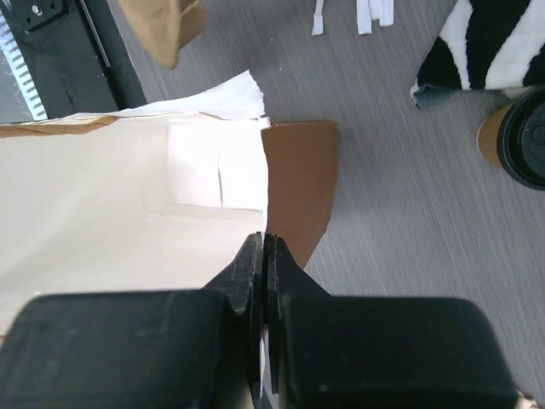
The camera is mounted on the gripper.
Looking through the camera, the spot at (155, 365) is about 1.2 in away.
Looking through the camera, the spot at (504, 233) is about 14.6 in away.
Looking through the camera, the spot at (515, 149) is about 10.6 in away.
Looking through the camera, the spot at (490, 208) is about 14.6 in away.
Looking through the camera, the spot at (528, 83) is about 11.4 in away.
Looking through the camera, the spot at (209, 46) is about 15.5 in away.
